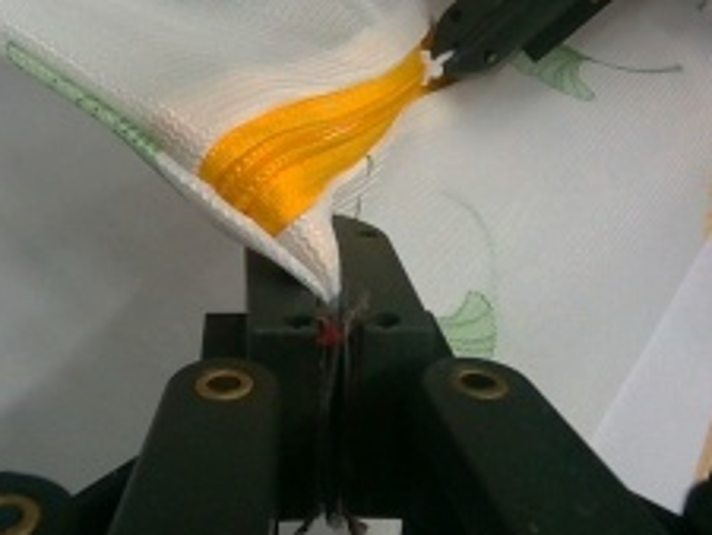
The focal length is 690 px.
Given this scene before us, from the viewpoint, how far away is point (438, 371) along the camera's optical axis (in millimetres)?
76

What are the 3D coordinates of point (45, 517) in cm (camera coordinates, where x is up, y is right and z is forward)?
(-2.1, -2.6, 5.5)

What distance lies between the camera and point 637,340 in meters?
0.185

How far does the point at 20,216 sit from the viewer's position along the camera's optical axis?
0.394ft

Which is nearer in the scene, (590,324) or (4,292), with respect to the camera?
(4,292)

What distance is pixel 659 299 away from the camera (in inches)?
7.75

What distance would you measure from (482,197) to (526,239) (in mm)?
15

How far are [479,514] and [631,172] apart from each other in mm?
181

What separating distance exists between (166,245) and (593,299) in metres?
0.112

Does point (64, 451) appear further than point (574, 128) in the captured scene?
No

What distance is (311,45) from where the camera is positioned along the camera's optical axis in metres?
0.167

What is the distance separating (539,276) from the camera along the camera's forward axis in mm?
180

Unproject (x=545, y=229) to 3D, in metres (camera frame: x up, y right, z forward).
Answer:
(0.010, 0.048, 0.189)

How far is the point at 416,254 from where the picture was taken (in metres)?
0.164

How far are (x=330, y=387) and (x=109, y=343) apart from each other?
0.179ft

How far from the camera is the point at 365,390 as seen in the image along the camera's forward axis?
3.13 inches

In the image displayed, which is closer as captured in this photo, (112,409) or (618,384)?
(112,409)

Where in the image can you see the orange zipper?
(311, 150)
